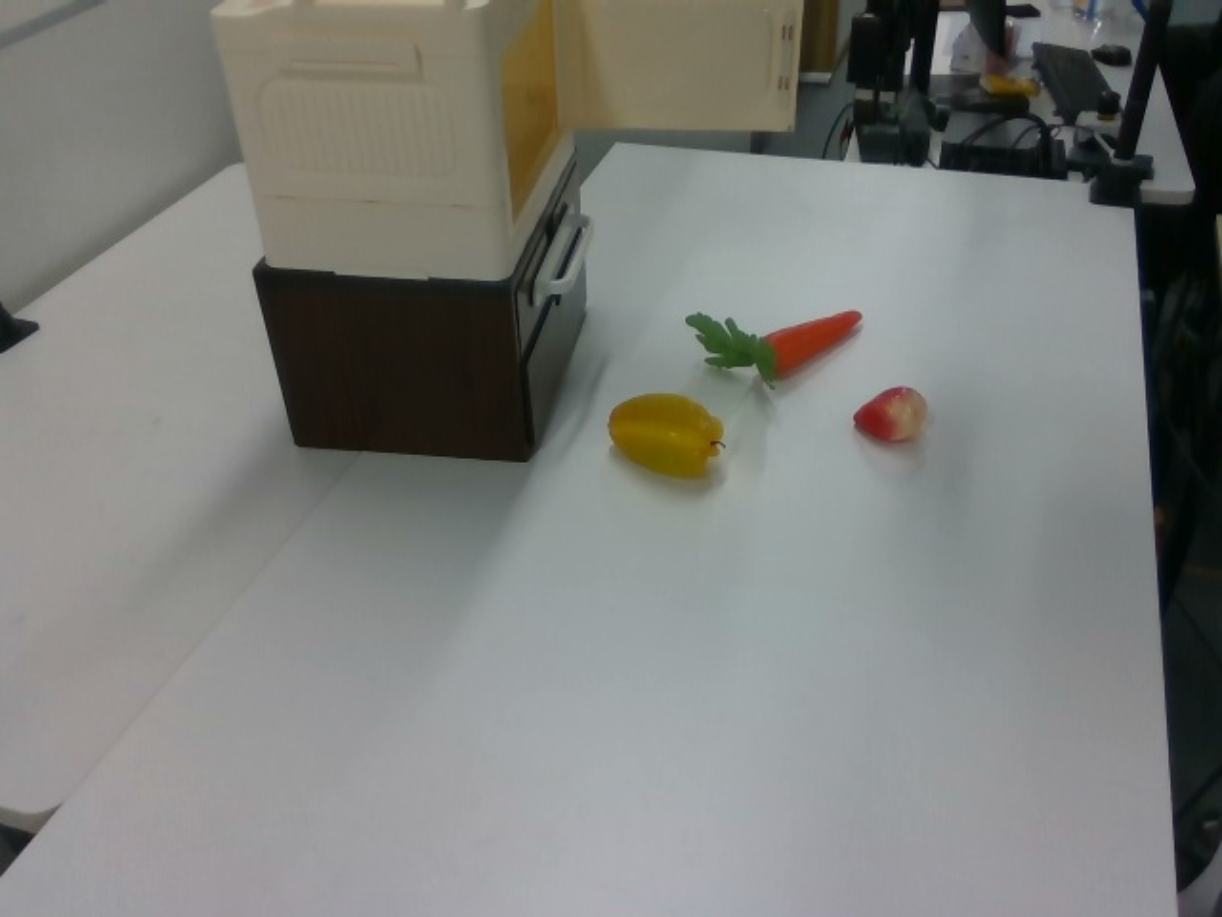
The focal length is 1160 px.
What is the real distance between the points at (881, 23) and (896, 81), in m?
0.14
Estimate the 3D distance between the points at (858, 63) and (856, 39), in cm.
3.7
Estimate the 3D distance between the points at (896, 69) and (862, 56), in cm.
12.6
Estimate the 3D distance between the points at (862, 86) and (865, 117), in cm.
3.0
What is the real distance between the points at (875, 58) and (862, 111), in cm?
6.1
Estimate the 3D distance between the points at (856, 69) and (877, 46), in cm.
3.2
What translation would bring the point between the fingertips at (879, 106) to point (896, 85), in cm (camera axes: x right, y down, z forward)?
2.3, -2.9, 2.5
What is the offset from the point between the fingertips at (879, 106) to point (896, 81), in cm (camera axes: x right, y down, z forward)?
2.2, -3.2, 2.3
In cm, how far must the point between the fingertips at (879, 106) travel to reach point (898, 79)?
4.6
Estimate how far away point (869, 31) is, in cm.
103.6
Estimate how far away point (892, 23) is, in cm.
107.1
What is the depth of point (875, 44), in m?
1.04
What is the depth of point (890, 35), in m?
1.07
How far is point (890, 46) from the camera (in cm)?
106.8
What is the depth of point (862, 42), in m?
1.05
